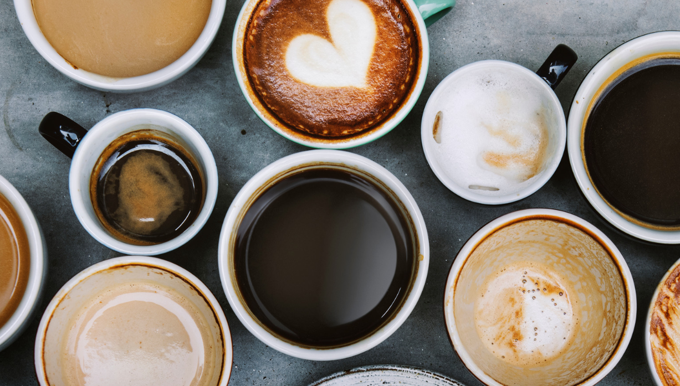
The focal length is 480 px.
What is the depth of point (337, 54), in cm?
23.1
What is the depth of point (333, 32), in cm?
23.0
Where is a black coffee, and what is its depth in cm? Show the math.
Position in the image: (323, 258)
Edges: (235, 272), (413, 243)
Span in the image = √((413 − 235)² + (272 − 243)²) = 180 px
Physical span ≈ 8.7 cm
Distance = focal length × physical span / span in the image = 480 × 8.7 / 180 = 23.2 cm
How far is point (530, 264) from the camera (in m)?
0.248
